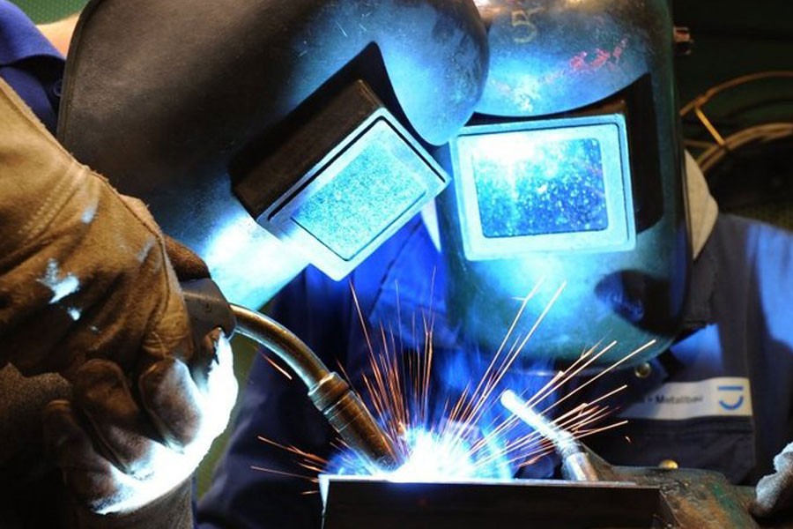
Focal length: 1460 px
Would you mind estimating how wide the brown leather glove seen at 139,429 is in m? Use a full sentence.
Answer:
The width across the brown leather glove seen at 139,429 works out to 0.115 meters.
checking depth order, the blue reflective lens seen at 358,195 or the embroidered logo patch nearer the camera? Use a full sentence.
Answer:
Between the blue reflective lens seen at 358,195 and the embroidered logo patch, the one more in the foreground is the blue reflective lens.
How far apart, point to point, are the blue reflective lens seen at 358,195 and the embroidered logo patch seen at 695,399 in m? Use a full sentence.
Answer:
As the crow flies, the blue reflective lens seen at 358,195 to the embroidered logo patch seen at 695,399 is 0.514 meters.
